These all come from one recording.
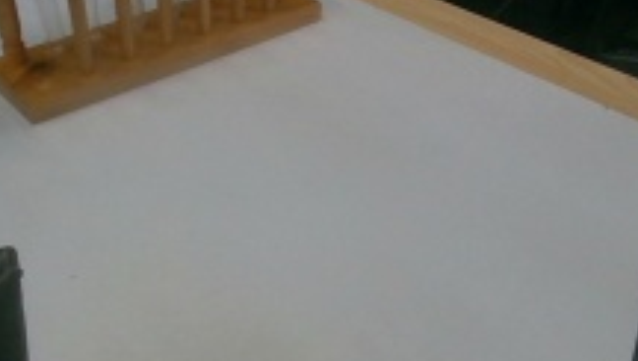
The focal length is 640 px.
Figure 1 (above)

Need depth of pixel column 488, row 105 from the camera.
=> 42.4cm
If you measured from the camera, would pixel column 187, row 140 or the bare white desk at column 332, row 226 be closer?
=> The bare white desk at column 332, row 226
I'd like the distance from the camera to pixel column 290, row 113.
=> 40.1cm
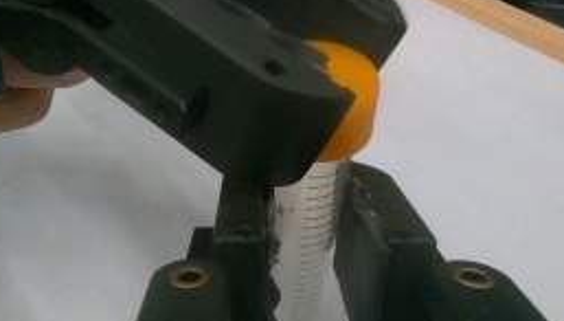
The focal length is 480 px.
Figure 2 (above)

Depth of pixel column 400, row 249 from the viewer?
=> 7.5cm
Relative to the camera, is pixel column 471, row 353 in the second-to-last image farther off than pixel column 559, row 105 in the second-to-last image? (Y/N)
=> N
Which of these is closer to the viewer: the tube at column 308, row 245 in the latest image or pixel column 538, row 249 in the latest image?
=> The tube at column 308, row 245 in the latest image
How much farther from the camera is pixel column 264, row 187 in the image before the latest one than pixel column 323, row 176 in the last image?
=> 25.9cm
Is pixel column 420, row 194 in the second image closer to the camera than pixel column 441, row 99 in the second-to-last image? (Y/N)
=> Y
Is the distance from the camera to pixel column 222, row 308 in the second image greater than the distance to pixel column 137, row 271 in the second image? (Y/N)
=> N
